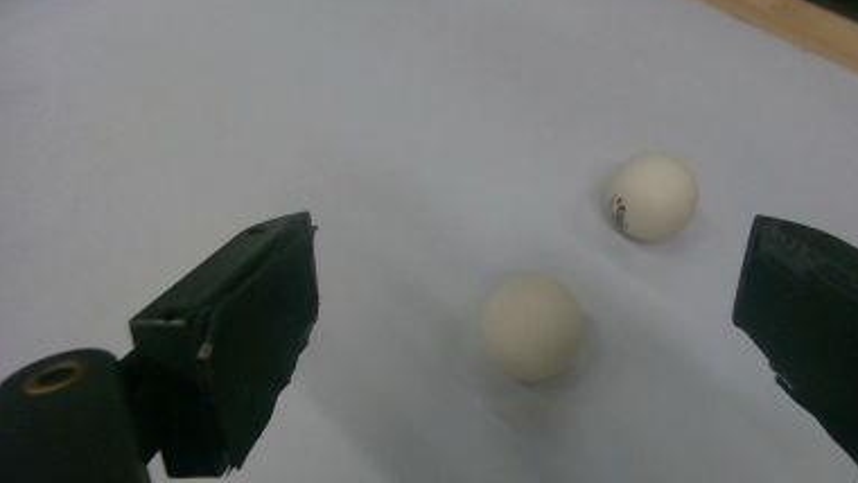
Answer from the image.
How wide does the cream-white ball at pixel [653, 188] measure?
roughly 1.4 in
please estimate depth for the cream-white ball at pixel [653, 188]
roughly 8.4 in
